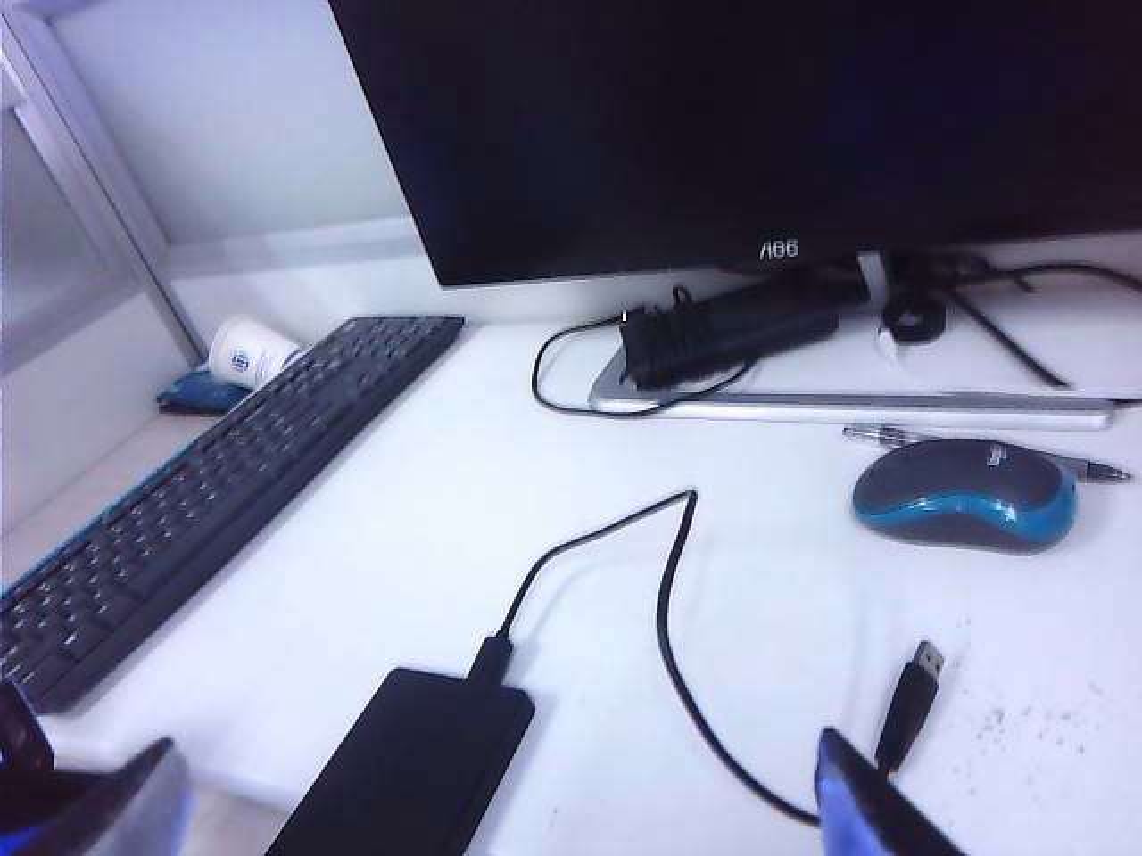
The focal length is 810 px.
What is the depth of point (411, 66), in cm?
53.0
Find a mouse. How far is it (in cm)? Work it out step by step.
Location: (989, 494)
Endpoints: (960, 545), (970, 438)
Size in pixels = √((970 - 960)² + (545 - 438)²) = 107 px
Real size ≈ 5.2 cm
Distance = focal length · real size / size in pixels = 810 · 5.2 / 107 = 39.4 cm
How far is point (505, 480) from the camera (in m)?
0.54
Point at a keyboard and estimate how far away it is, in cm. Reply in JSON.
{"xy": [84, 607], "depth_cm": 50.4}
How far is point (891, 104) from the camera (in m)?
0.42
